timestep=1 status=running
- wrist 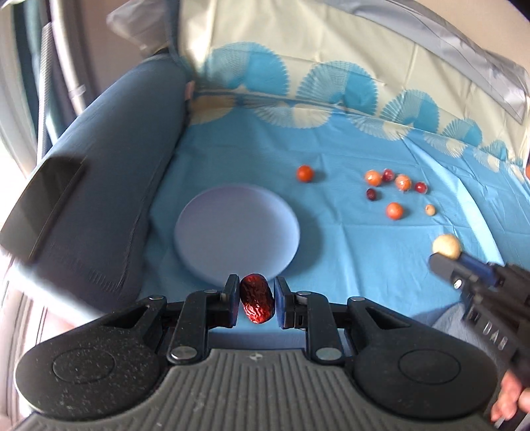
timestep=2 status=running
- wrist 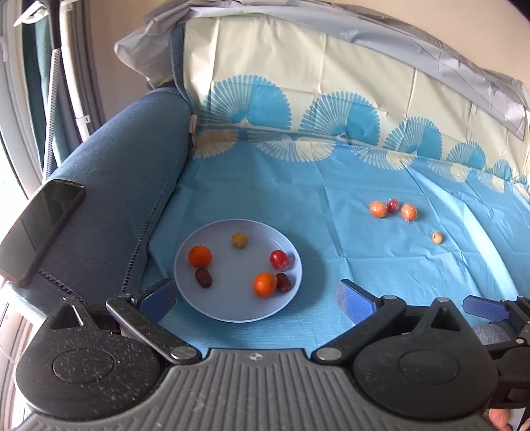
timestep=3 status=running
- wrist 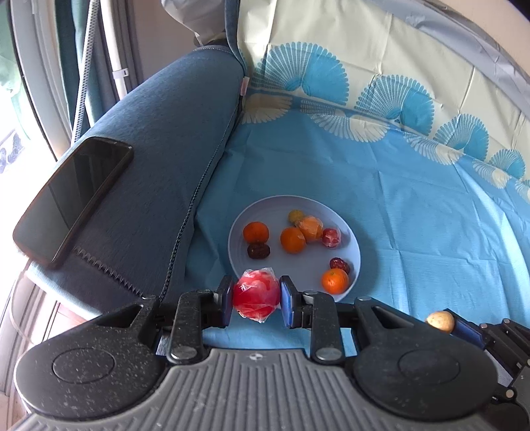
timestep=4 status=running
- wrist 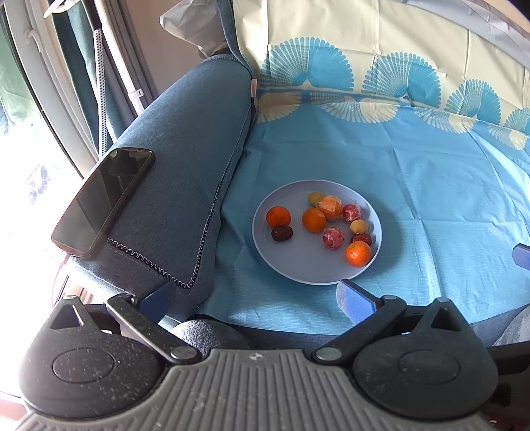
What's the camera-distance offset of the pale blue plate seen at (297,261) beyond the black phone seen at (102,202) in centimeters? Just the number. 10.6
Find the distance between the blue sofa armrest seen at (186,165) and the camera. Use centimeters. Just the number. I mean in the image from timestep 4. 33.1
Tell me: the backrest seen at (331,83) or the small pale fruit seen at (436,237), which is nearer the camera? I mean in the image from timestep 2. small pale fruit
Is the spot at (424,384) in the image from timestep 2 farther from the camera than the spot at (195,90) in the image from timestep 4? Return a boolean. False
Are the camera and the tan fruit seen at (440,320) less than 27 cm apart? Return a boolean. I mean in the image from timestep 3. True
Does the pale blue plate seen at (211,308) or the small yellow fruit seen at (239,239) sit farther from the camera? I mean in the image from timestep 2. small yellow fruit
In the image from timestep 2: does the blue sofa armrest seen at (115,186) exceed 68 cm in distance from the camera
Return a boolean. False
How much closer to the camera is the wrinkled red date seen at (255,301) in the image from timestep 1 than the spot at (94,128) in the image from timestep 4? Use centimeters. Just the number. 60.5
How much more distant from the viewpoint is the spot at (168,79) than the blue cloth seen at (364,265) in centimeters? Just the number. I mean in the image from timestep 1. 12.0
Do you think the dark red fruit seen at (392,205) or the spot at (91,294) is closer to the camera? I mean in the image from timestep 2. spot at (91,294)
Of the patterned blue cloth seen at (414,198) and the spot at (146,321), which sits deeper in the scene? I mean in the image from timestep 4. patterned blue cloth seen at (414,198)
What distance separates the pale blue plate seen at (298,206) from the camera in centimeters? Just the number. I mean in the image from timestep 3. 40.8
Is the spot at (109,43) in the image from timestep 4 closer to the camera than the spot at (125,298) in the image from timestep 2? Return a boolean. False
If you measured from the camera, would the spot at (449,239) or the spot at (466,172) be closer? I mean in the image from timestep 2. spot at (449,239)
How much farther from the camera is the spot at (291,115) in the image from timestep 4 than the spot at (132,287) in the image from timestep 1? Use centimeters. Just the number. 31.9
